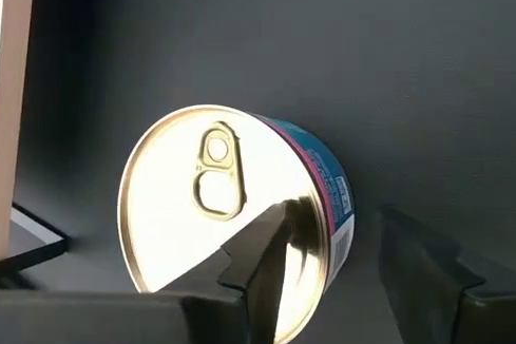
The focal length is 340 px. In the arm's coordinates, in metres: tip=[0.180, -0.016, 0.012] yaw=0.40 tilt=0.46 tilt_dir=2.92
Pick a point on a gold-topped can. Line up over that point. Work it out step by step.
Gold-topped can: at (223, 195)
Where the gripper would land: (325, 221)
Offset right in the picture ≈ -0.034 m
Offset up in the picture ≈ 0.008 m
Picture right, in the arm's axes = (cos(yaw), sin(yaw)) = (cos(0.40), sin(0.40)) = (0.921, 0.389)
Picture up, in the arm's axes = (-sin(yaw), cos(yaw)) = (-0.389, 0.921)
Move = offset right * picture right + offset up * picture up = -0.034 * (0.921, 0.389) + 0.008 * (-0.389, 0.921) = (-0.034, -0.006) m
New position = tip + move = (0.180, -0.016) + (-0.034, -0.006) = (0.146, -0.022) m
Length of the move = sqrt((-0.034)^2 + (-0.006)^2) = 0.035 m
Lined up already (within 0.02 m)? 0.035 >= 0.02, so no
